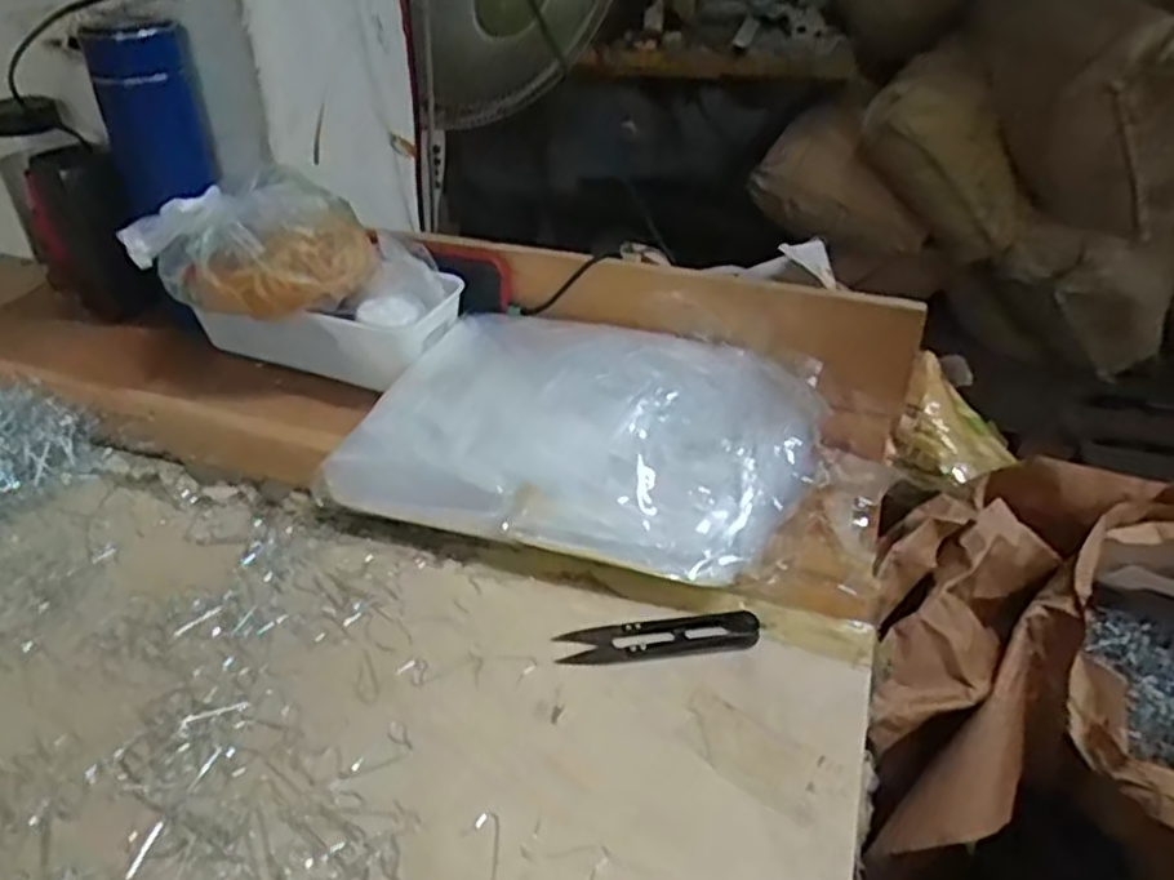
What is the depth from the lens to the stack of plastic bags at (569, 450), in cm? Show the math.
Opposite edges: (375, 402), (805, 495)
True size across the view ≈ 27.6 cm
Apparent size = sqrt((805 - 375)^2 + (495 - 402)^2) = 440 px
Focal length ≈ 860 px
Depth = focal length * true size / apparent size = 860 * 27.6 / 440 = 53.9 cm
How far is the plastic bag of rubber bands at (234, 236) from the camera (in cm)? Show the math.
Opposite edges: (139, 267), (348, 203)
True size across the view ≈ 15.1 cm
Apparent size = sqrt((348 - 139)^2 + (267 - 203)^2) = 219 px
Depth = focal length * true size / apparent size = 860 * 15.1 / 219 = 59.3 cm
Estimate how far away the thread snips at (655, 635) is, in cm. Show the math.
Opposite edges: (557, 659), (759, 635)
True size across the view ≈ 10.4 cm
Apparent size = sqrt((759 - 557)^2 + (659 - 635)^2) = 203 px
Depth = focal length * true size / apparent size = 860 * 10.4 / 203 = 44.1 cm
